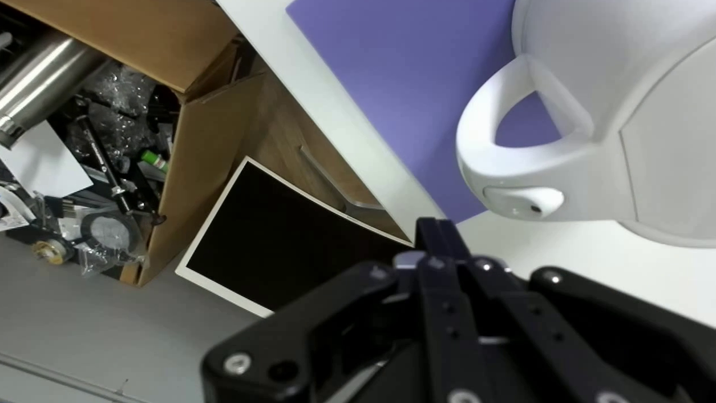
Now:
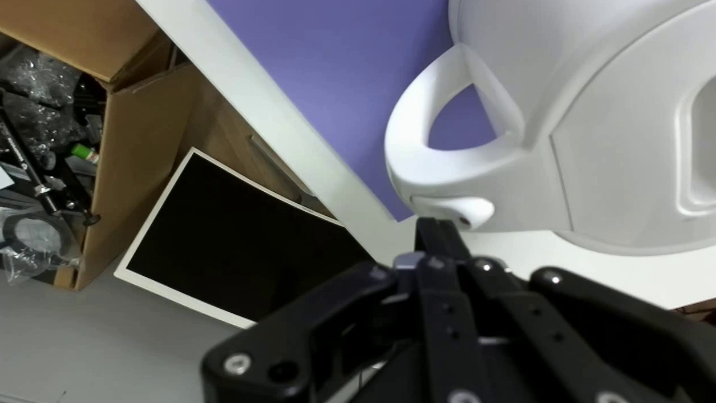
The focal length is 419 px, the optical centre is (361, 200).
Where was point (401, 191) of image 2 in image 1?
[473, 184]
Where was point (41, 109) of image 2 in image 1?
[119, 118]
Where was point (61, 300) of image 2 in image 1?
[125, 294]
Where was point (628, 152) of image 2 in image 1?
[693, 146]
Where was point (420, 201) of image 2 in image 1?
[493, 192]
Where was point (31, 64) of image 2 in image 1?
[114, 77]
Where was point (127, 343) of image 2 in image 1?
[182, 338]
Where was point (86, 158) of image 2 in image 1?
[153, 164]
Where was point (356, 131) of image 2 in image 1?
[417, 136]
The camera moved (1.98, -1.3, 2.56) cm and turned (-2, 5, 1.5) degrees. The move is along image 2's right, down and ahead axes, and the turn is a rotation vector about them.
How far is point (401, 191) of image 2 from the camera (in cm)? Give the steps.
Same point in image 1: (473, 184)
Lens distortion: small
With the camera's turn undone = (473, 184) rotated by (2, -5, -1.5) degrees = (434, 167)
Disparity in x = 434 - 401 = 33 px
Pixels from centre = 434 - 361 = 73 px
Depth = (focal length * move right - pixels from centre * move ahead) / disparity = (419 * 1.98 - 73 * 2.56) / 33 = (829.62 - 186.88) / 33 = 642.74 / 33 = 19.5 cm
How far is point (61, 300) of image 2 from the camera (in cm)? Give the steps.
Same point in image 1: (125, 294)
Lens distortion: small
With the camera's turn undone = (125, 294) rotated by (2, -5, -1.5) degrees = (79, 290)
Disparity in x = 79 - 61 = 18 px
Pixels from centre = 79 - 361 = -282 px
Depth = (focal length * move right - pixels from centre * move ahead) / disparity = (419 * 1.98 - (-282) * 2.56) / 18 = (829.62 - (-721.92)) / 18 = 1551.54 / 18 = 86.2 cm
